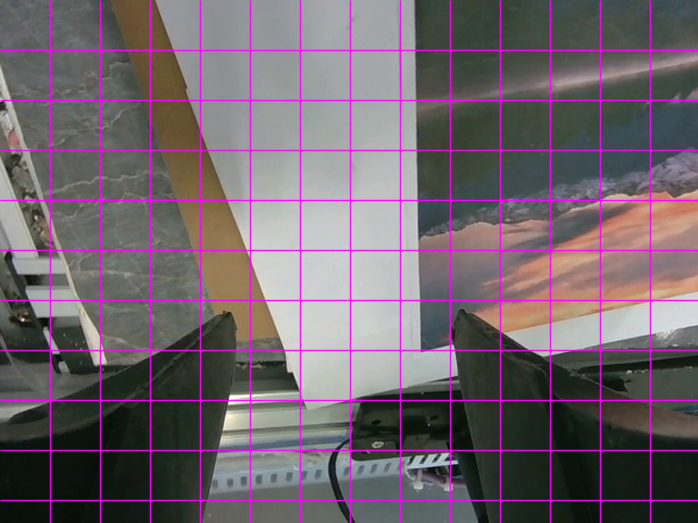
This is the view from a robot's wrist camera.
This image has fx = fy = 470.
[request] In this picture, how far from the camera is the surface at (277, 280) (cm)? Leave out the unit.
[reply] 21.4
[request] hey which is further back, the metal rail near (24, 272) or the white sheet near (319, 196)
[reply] metal rail
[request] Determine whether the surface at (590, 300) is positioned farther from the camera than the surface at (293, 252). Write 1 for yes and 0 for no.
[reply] 1
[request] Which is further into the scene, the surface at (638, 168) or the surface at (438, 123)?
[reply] surface at (638, 168)
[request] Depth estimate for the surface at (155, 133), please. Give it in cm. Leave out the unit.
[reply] 16.1
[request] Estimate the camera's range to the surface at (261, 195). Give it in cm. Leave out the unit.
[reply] 18.1
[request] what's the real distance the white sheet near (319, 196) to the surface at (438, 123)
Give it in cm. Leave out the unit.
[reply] 5.3
